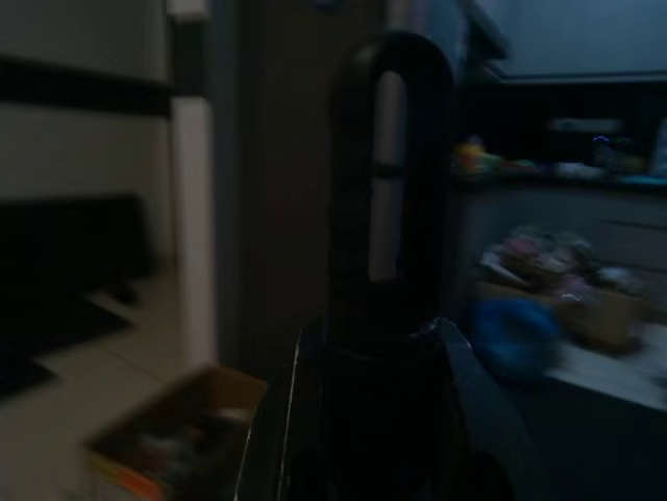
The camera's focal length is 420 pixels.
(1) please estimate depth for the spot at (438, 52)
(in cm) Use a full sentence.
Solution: The distance between the lens and the spot at (438, 52) is 7.1 cm.
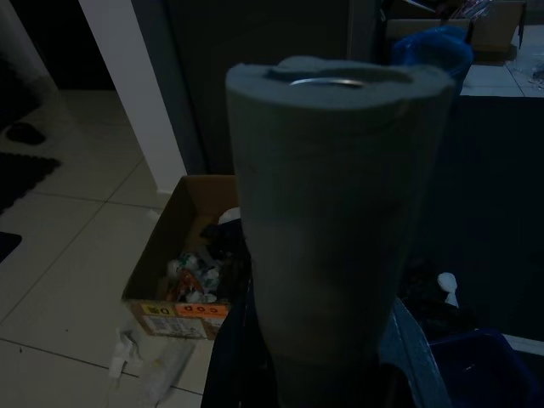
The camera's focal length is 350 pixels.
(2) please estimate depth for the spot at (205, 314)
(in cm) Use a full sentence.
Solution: The distance between the lens and the spot at (205, 314) is 83.4 cm.
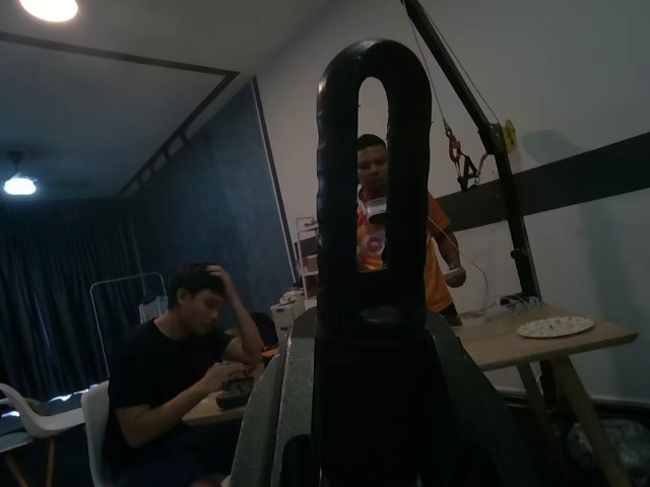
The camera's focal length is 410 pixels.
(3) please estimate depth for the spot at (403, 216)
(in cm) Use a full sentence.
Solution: The distance between the lens and the spot at (403, 216) is 7.7 cm.
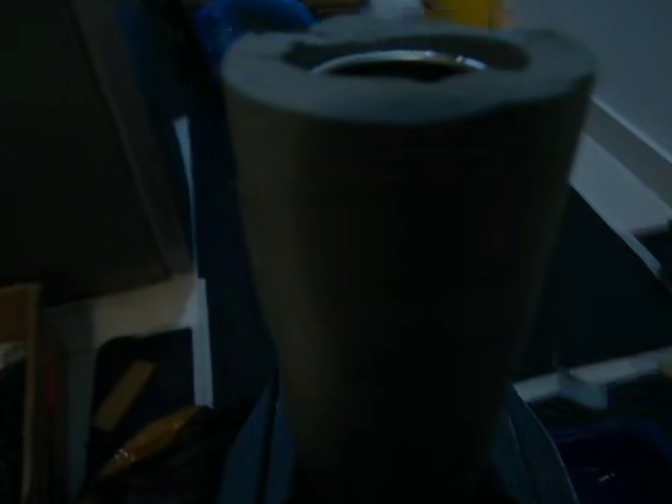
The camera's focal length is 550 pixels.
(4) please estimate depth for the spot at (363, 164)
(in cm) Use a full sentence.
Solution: The distance between the lens and the spot at (363, 164) is 6.1 cm.
